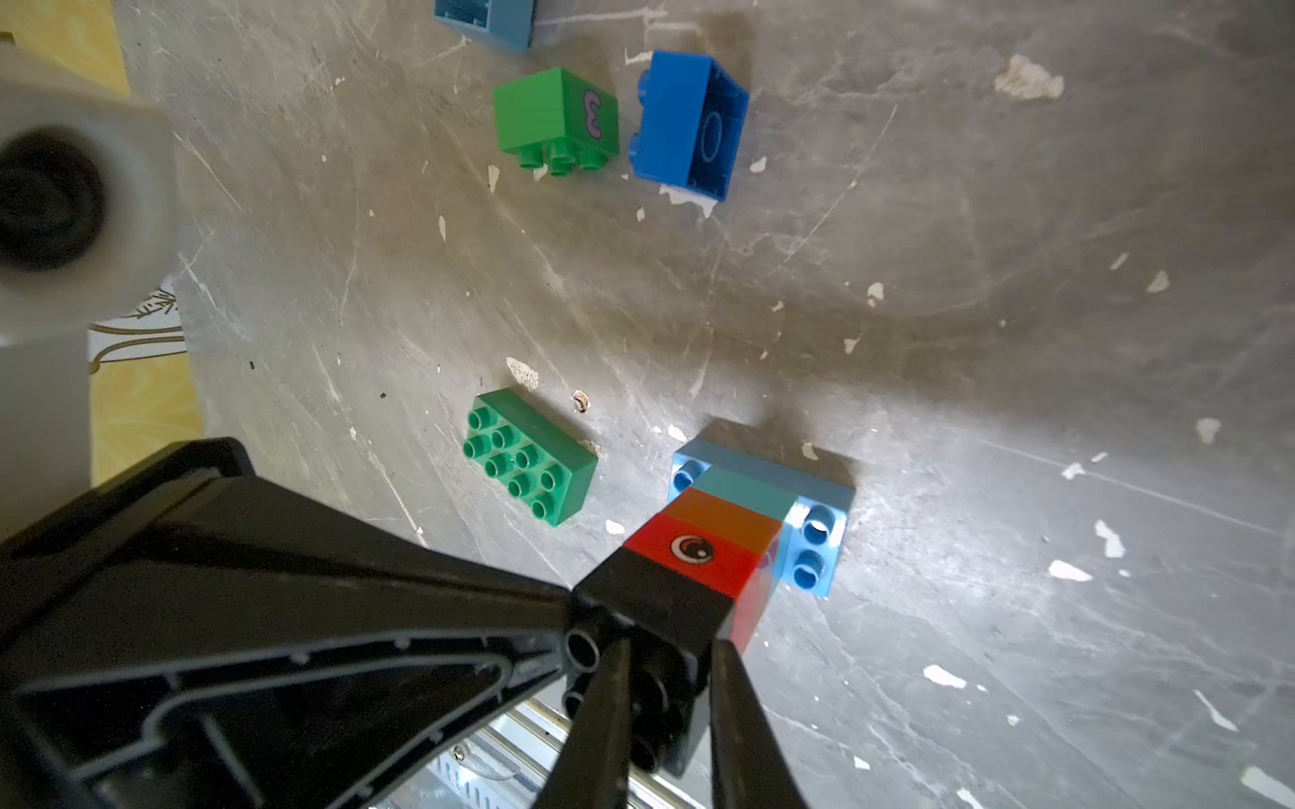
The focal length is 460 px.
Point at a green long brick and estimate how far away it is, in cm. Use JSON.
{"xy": [528, 455], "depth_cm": 19.7}
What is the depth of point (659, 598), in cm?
9.2
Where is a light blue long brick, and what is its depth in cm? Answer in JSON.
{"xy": [817, 539], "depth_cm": 14.5}
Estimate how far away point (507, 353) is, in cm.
21.4
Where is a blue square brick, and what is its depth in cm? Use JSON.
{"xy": [691, 121], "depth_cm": 12.5}
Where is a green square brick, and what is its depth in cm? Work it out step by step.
Pixel: (555, 118)
Endpoints: (496, 131), (618, 113)
Size in the image = √((618 - 496)² + (131 - 113)²) = 123 px
True size ≈ 4.2 cm
Distance = focal length × true size / size in the image = 460 × 4.2 / 123 = 15.7 cm
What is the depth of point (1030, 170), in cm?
11.6
